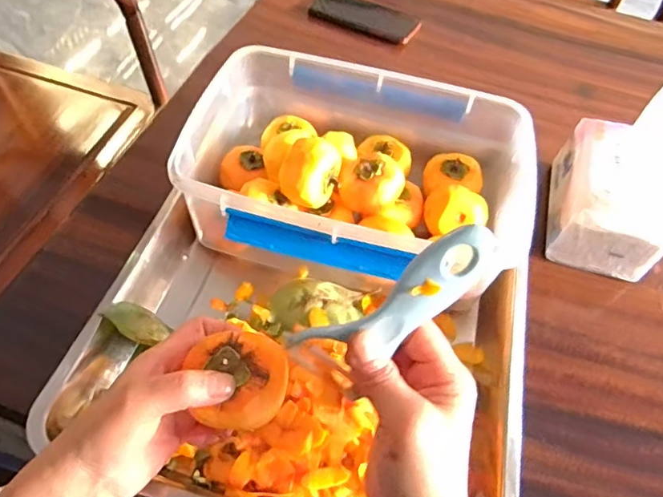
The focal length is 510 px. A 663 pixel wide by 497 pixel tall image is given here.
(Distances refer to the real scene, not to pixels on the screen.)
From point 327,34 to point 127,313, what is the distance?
1.793ft

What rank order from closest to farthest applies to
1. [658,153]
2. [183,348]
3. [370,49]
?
1. [183,348]
2. [658,153]
3. [370,49]

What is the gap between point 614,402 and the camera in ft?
1.48

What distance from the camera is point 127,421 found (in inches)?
10.37

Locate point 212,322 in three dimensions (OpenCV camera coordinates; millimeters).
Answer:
(-80, 50, 331)

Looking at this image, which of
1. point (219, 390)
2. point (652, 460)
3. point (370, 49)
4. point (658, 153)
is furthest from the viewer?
point (370, 49)

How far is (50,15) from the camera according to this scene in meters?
1.98

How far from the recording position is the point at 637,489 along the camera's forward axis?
1.349ft

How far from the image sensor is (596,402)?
1.474 ft

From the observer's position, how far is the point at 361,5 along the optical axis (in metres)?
0.82

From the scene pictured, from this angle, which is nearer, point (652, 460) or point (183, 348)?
point (183, 348)

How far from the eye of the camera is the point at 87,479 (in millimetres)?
270

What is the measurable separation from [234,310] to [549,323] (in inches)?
11.96

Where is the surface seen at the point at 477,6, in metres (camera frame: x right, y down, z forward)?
(0.232, -0.388, 0.838)

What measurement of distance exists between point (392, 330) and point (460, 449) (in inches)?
2.77

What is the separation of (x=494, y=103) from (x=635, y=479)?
1.177 ft

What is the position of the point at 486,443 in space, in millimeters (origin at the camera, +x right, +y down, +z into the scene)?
(119, 152, 390)

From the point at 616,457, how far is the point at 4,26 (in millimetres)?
2301

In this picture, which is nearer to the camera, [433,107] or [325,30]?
[433,107]

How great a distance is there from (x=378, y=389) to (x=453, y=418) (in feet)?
0.14

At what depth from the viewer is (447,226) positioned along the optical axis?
50.2 cm

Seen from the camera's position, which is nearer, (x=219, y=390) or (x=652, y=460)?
(x=219, y=390)

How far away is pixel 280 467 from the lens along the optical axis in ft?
1.18
